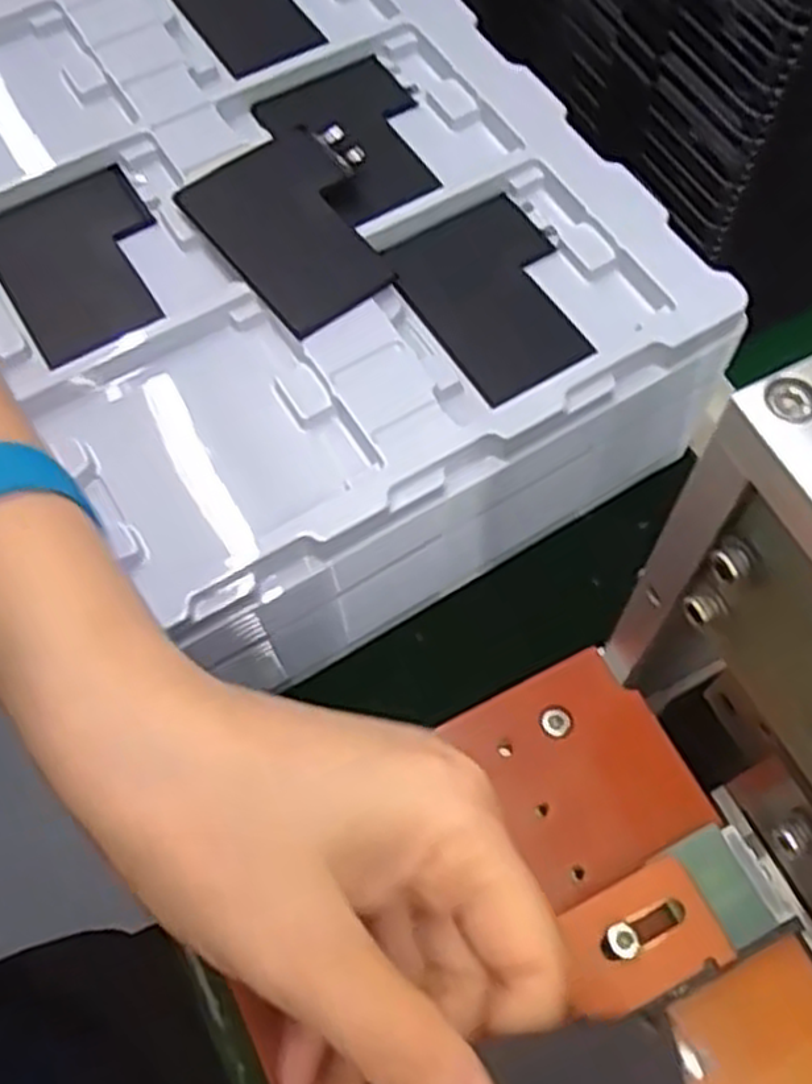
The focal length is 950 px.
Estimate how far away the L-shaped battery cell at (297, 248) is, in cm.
37.2
